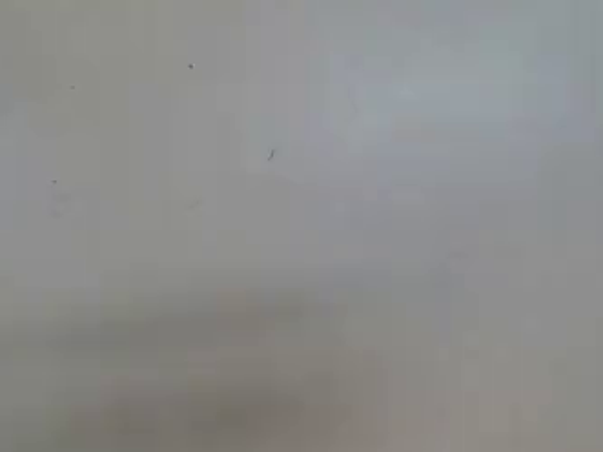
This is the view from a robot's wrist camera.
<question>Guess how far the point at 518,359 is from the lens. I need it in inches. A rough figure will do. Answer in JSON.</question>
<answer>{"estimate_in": 25}</answer>
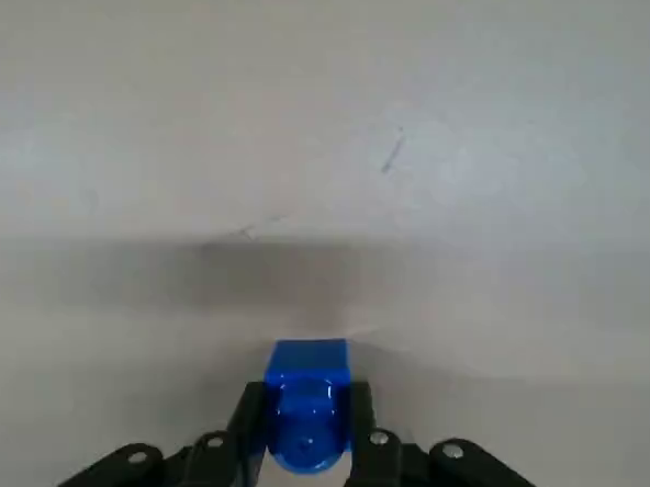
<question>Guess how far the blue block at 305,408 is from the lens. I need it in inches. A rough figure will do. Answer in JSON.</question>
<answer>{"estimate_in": 5}</answer>
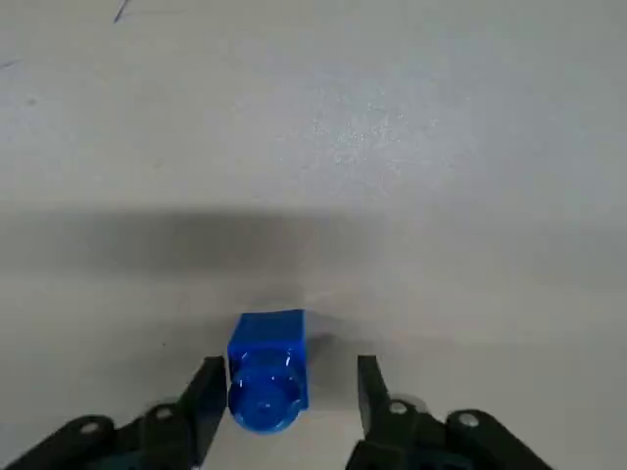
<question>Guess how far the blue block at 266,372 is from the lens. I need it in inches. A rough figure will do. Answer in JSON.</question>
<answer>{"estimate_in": 5}</answer>
